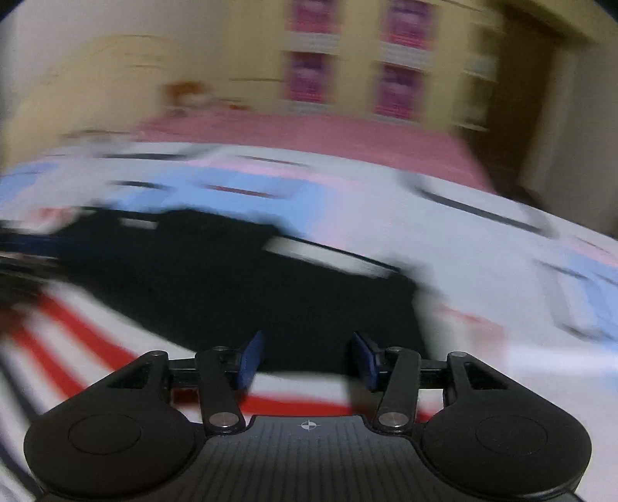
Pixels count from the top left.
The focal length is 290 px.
1. Depth estimate for the point at (170,115), please. (in centimeters)
About 155 cm
2. dist the point at (170,115) to the point at (466,319) in centimeters?
About 199 cm
3. What's the straight distance from the point at (483,133) over to the point at (317,43) in centimeters?
About 178 cm
4. What's the camera depth reading for the point at (216,43) in centimeters?
About 177 cm
5. What's the depth to the point at (214,129) in centimeters?
About 145 cm
6. How far from the camera would you say the point at (317,43) is in centimeters?
About 179 cm
7. So is the point at (466,319) further from the camera than 10 cm, would you say?
Yep
8. If I'm looking through this camera, how far away is the point at (483,133) in centimeters?
About 226 cm
